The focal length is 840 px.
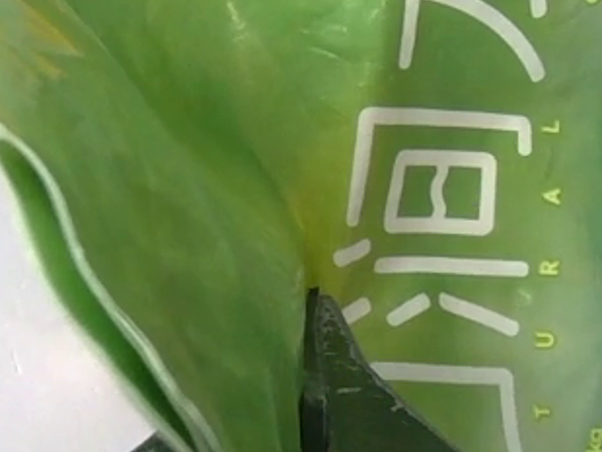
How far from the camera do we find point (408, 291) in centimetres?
14.9

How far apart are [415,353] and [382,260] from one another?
1.8cm

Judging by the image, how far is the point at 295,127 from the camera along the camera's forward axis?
14.0cm

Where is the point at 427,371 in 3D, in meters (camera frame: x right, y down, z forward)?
(0.023, 0.026, 0.149)

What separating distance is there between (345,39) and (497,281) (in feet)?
0.170

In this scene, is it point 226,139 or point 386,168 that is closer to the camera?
point 226,139

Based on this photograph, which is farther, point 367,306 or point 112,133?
point 367,306

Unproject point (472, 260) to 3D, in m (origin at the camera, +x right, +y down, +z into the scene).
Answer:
(0.031, 0.006, 0.152)

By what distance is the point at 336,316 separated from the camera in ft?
0.431

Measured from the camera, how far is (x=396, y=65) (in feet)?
0.478

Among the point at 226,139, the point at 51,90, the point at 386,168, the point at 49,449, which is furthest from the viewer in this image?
the point at 49,449

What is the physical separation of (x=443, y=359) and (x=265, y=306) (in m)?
0.056

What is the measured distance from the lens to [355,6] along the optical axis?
0.475ft

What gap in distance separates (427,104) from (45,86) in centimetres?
8.1

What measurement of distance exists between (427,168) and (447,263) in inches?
0.69

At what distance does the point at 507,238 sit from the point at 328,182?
37mm

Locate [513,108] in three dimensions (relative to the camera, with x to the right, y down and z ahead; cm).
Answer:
(3.9, -2.2, 15.4)

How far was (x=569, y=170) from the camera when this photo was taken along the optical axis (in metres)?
0.159

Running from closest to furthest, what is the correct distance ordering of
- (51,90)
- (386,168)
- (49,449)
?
(51,90) < (386,168) < (49,449)

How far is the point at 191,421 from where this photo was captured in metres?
0.079

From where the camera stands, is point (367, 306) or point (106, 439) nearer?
point (367, 306)

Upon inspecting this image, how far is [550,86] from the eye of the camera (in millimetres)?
157

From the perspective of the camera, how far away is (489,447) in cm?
15.3
